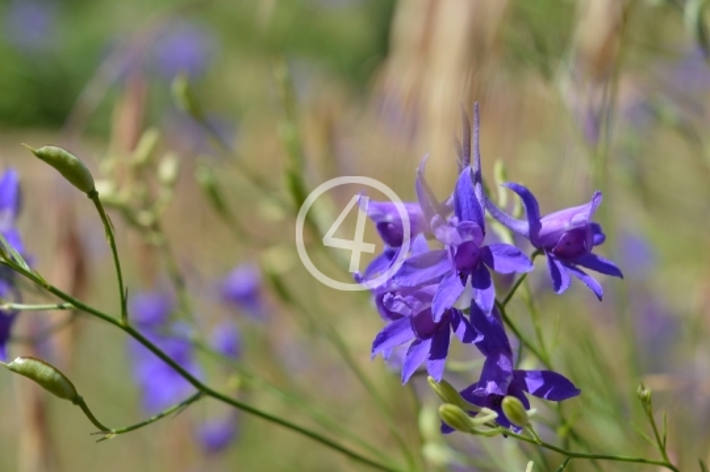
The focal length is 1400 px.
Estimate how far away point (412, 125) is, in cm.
32.5
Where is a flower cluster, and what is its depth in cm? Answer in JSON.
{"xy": [470, 271], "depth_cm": 23.4}
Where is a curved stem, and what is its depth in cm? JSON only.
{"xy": [112, 251], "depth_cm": 25.0}
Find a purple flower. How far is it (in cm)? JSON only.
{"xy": [459, 249], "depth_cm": 23.3}
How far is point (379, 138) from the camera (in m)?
0.34
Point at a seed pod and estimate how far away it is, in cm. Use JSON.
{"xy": [45, 376], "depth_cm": 24.0}
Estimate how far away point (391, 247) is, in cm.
24.5
